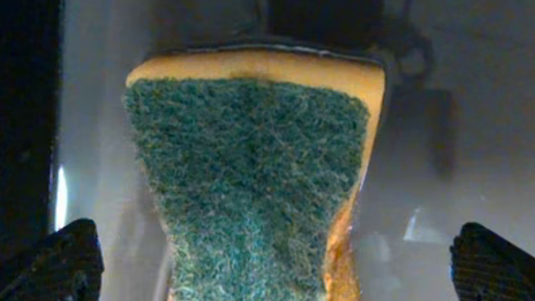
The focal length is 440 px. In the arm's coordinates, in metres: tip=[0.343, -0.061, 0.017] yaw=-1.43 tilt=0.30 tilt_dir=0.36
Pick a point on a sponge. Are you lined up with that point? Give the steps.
Sponge: pixel (254, 185)
Spot straight below the gripper: (272, 244)
Error right in the image ≈ -0.004 m
Error up in the image ≈ 0.016 m
Image right, in the arm's axes = (cos(yaw), sin(yaw)) = (cos(-1.43), sin(-1.43)) = (0.140, -0.990)
Image up, in the arm's axes = (-sin(yaw), cos(yaw)) = (0.990, 0.140)
Move = error right × image right + error up × image up = -0.004 × (0.140, -0.990) + 0.016 × (0.990, 0.140) = (0.015, 0.006) m
New position = tip + move = (0.343, -0.061) + (0.015, 0.006) = (0.358, -0.055) m
Distance to move = √(0.015² + 0.006²) = 0.016 m
Lined up (within 0.02 m)? 0.016 < 0.02, so yes
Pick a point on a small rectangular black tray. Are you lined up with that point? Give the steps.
Small rectangular black tray: pixel (516, 8)
Spot straight below the gripper: (272, 244)
Error right in the image ≈ 0.057 m
Error up in the image ≈ 0.052 m
Image right, in the arm's axes = (cos(yaw), sin(yaw)) = (cos(-1.43), sin(-1.43)) = (0.140, -0.990)
Image up, in the arm's axes = (-sin(yaw), cos(yaw)) = (0.990, 0.140)
Move = error right × image right + error up × image up = 0.057 × (0.140, -0.990) + 0.052 × (0.990, 0.140) = (0.059, -0.049) m
New position = tip + move = (0.343, -0.061) + (0.059, -0.049) = (0.402, -0.110) m
Distance to move = √(0.059² + (-0.049)²) = 0.077 m
Lined up (within 0.02 m)? 0.077 ≥ 0.02, so no
